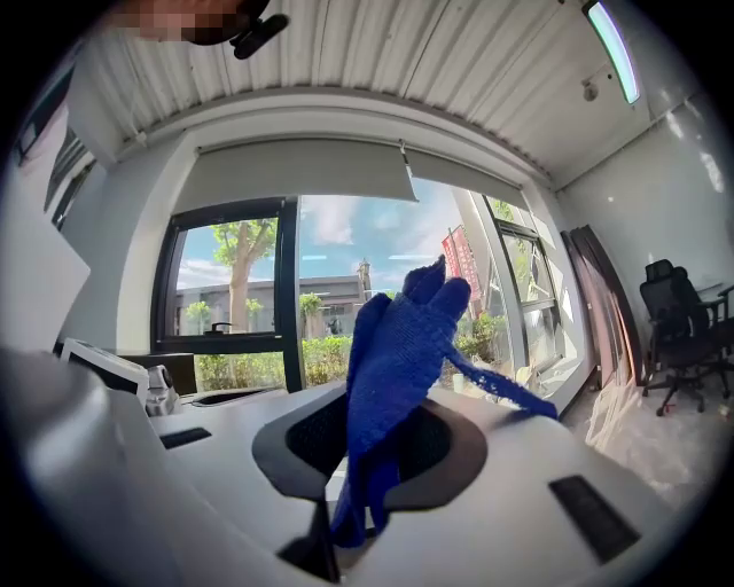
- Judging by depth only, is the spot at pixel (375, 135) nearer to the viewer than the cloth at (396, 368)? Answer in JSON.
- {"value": false}
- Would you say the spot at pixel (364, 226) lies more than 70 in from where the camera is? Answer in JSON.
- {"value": false}
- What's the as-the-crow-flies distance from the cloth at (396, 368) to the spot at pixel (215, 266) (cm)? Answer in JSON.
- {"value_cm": 120.4}
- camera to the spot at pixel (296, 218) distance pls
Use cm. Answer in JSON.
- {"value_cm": 92.7}
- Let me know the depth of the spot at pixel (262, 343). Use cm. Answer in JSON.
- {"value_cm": 77.5}
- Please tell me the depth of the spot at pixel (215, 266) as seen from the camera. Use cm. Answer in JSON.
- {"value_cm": 81.6}
